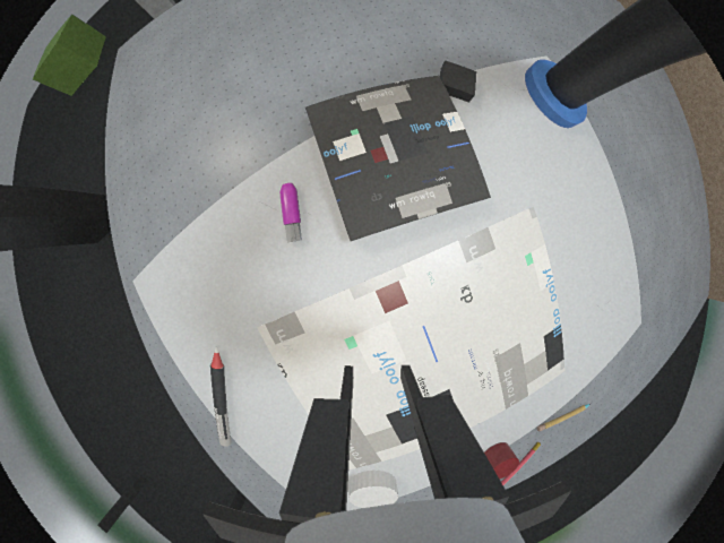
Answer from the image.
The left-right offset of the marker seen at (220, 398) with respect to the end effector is 16.1 centimetres left.
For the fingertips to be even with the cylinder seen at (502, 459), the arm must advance 5.0 centimetres.
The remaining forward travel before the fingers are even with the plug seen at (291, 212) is 6.0 centimetres.
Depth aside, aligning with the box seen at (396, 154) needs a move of 1.7 centimetres right and 14.9 centimetres up.
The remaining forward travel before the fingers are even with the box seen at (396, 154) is 4.6 centimetres.
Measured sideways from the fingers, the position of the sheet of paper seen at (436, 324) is 5.9 centimetres right.
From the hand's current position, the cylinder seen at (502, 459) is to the right.
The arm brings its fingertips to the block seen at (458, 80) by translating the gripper 8.1 centimetres right, 23.6 centimetres up and 5.1 centimetres forward.
